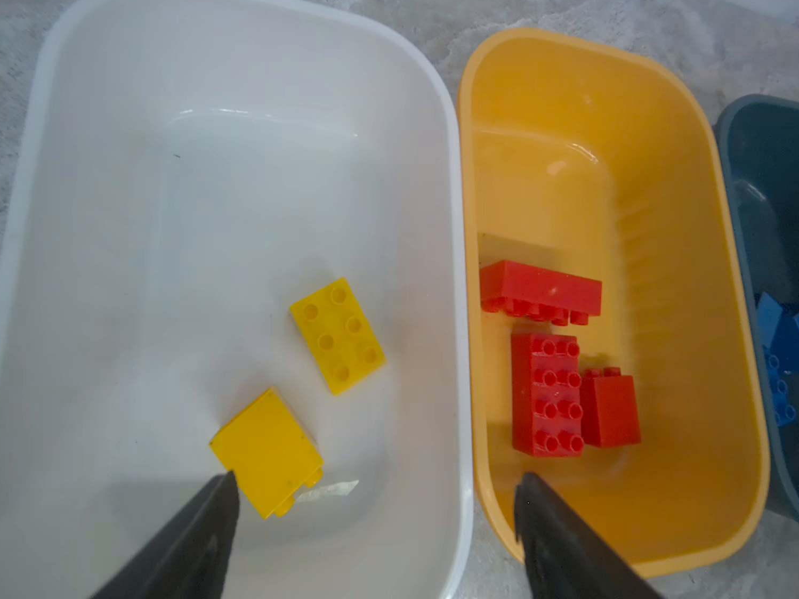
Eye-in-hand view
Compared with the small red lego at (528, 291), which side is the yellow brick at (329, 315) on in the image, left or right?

left

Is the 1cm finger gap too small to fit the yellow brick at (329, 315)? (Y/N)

Y

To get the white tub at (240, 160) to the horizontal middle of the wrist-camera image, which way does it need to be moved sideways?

right

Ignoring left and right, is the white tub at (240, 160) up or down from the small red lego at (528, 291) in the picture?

up

